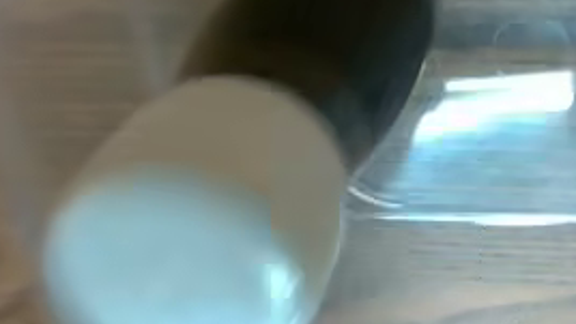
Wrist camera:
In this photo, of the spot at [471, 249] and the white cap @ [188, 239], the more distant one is the spot at [471, 249].
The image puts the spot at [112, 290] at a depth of 7.8 cm.
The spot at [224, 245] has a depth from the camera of 7.3 cm.
